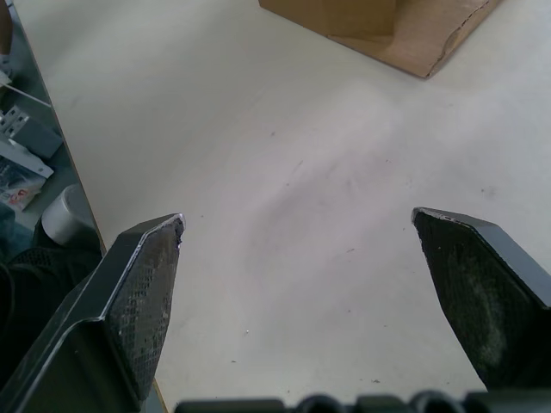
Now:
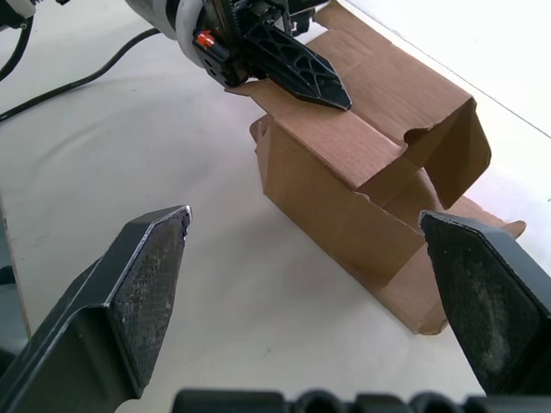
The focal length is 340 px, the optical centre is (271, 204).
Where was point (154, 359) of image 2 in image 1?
on the gripper
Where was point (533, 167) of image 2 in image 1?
out of view
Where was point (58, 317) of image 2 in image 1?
on the gripper
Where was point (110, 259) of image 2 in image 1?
on the gripper
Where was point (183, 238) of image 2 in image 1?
on the gripper
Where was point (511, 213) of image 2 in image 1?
out of view
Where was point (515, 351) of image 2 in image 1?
on the gripper
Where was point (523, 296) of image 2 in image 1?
on the gripper
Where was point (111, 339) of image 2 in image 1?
on the gripper
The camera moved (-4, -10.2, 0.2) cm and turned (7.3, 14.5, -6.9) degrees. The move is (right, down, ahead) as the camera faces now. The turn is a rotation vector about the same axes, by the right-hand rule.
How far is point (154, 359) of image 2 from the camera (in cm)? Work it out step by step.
In image 1: it moves with the camera, so can't triangulate
Depth ≈ 7.8 cm
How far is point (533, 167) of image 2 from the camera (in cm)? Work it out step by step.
In image 1: out of view, so can't triangulate
Depth ≈ 25.7 cm
